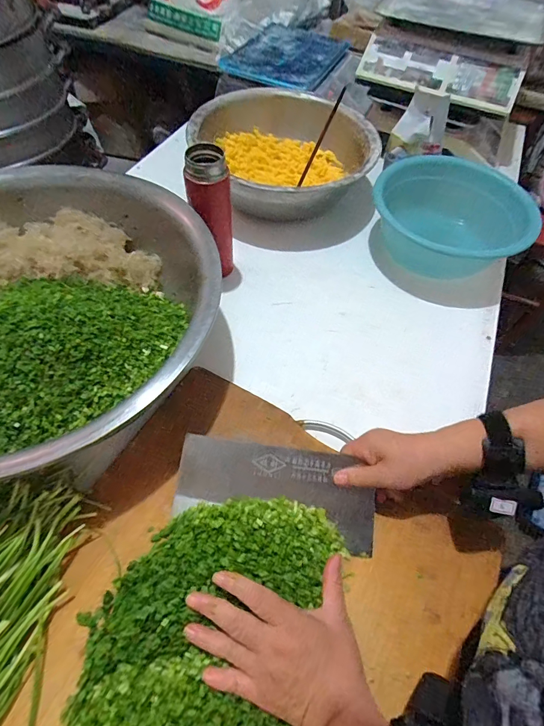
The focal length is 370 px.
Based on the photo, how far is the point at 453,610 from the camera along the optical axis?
0.386 metres

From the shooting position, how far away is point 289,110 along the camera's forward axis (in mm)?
824

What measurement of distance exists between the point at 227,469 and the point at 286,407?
5.17 inches

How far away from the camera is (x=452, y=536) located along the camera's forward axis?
423 millimetres

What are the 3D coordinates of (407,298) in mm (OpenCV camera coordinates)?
(236, -112, 649)

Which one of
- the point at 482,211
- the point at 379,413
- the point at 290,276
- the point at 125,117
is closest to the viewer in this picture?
the point at 379,413

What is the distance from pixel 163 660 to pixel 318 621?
14.4 cm

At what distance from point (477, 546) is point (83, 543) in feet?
1.425

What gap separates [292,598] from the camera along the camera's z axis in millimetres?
362

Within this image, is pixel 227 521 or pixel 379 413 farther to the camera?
pixel 379 413

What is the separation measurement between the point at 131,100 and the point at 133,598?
2232 millimetres

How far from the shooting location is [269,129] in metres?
0.869

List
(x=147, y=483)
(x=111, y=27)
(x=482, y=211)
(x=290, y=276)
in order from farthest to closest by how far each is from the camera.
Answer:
(x=111, y=27) > (x=482, y=211) > (x=290, y=276) > (x=147, y=483)

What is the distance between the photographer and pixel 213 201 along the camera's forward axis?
570 mm

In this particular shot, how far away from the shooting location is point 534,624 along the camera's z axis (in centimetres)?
23.1

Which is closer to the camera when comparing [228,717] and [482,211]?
[228,717]

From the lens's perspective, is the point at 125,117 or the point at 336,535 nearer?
the point at 336,535

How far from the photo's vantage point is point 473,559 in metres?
0.409

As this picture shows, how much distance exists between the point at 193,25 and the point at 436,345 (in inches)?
68.28

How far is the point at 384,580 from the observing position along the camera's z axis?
399 millimetres

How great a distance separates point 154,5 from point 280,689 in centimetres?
224.9

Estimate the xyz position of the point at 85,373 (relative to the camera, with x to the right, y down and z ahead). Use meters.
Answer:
(-0.200, 0.011, 0.397)

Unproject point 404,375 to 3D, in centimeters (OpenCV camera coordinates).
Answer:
(20.9, 2.0, 58.5)
